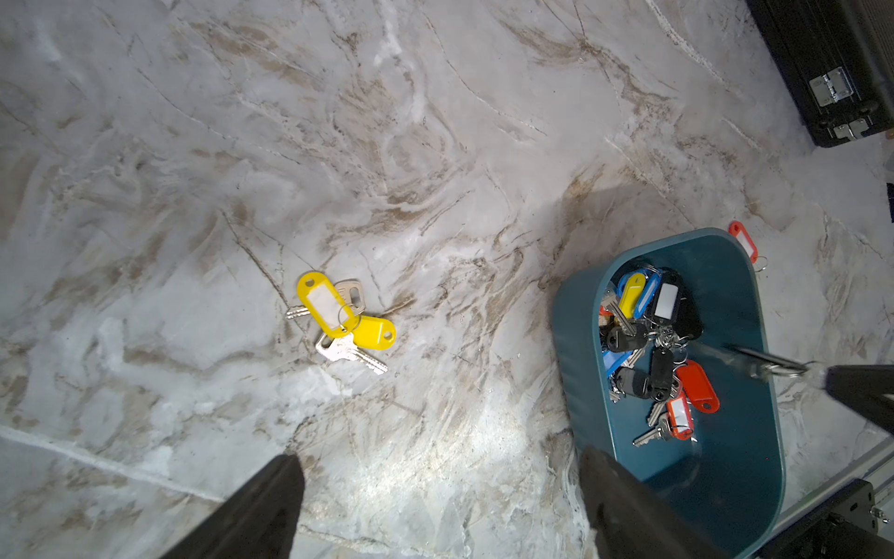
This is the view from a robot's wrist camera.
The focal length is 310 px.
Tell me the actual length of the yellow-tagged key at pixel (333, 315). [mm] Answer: about 49 mm
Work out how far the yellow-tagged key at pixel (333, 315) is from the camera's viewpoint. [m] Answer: about 0.213 m
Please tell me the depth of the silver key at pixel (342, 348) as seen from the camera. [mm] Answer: about 224 mm
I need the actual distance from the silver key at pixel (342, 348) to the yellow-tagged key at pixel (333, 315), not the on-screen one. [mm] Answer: about 25 mm
